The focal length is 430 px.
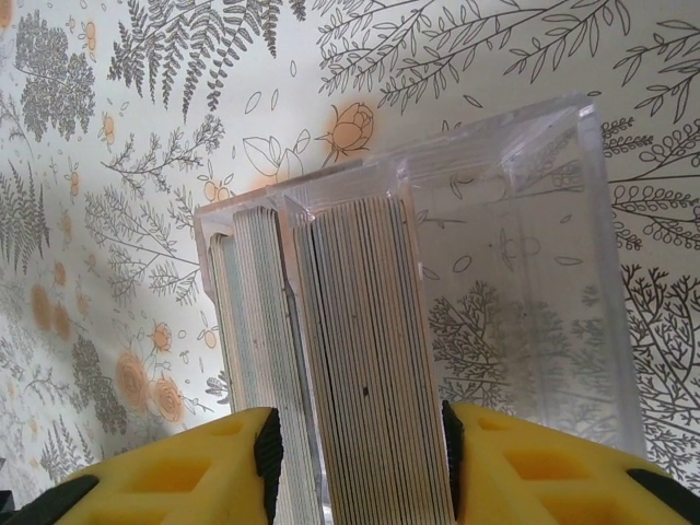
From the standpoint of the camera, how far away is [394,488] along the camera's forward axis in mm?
86

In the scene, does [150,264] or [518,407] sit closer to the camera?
[518,407]

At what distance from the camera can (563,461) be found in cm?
6.9

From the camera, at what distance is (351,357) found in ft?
0.290

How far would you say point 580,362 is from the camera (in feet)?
0.405

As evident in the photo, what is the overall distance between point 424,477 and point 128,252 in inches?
9.49

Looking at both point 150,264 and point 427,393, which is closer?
point 427,393

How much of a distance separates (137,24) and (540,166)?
229mm

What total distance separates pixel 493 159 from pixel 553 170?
18 millimetres

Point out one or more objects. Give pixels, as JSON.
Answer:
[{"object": "clear case", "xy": [546, 273]}]

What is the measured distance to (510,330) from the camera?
134 millimetres

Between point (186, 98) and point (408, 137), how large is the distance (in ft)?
0.424

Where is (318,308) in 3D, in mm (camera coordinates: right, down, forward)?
(-7, 10, 90)

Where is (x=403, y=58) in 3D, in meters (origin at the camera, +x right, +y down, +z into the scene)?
(0.017, -0.069, 0.145)

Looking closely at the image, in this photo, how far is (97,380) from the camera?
311 mm

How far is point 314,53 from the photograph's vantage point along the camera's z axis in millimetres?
166

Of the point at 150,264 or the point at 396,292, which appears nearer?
the point at 396,292

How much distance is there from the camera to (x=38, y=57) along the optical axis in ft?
1.007
